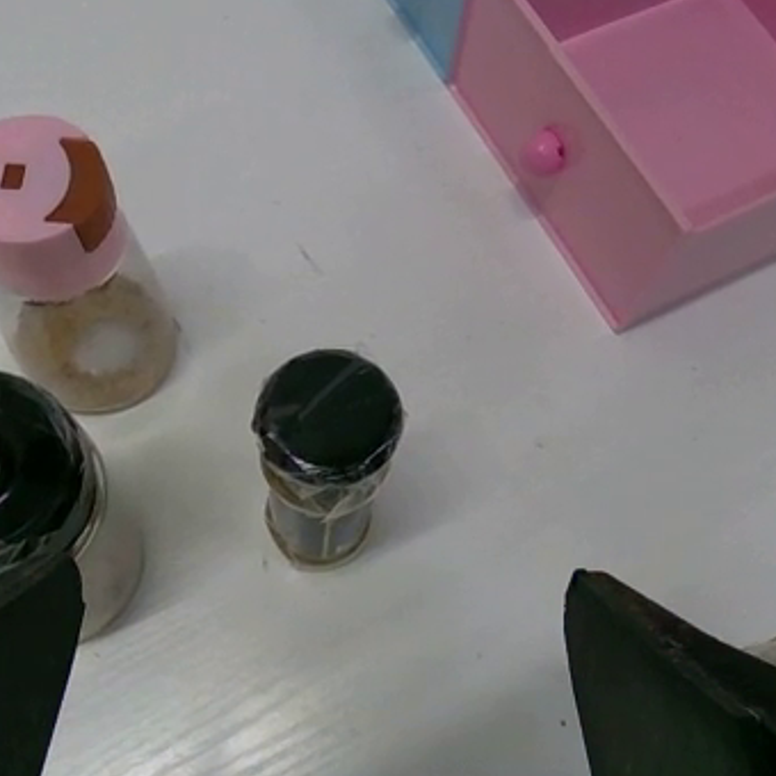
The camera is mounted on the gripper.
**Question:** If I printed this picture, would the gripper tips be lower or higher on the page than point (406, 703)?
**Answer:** higher

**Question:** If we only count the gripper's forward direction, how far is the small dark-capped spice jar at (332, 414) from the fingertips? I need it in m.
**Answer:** 0.089 m

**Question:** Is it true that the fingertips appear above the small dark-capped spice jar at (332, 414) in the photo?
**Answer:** no

